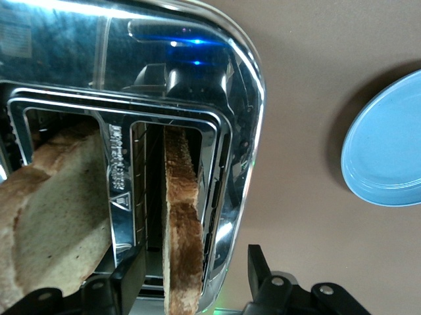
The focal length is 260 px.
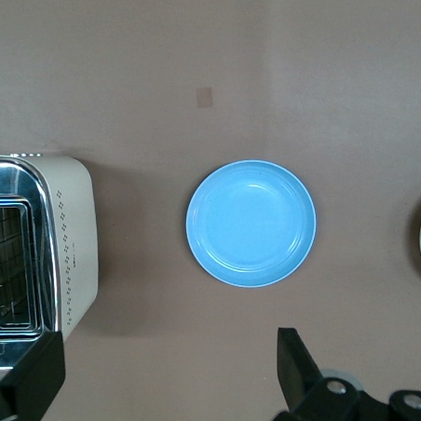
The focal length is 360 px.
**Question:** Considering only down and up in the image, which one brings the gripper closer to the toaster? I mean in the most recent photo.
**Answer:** up

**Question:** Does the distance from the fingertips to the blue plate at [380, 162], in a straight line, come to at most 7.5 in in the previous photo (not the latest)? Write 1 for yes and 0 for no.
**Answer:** 0

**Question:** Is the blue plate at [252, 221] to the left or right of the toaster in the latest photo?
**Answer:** right

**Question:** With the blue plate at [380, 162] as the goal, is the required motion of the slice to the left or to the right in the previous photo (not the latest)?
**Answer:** right

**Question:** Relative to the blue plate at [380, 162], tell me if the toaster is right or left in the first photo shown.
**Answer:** left

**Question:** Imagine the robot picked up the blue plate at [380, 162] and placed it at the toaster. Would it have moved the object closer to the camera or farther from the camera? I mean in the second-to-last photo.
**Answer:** closer

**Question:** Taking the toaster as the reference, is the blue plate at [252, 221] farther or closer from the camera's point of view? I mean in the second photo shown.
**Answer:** farther

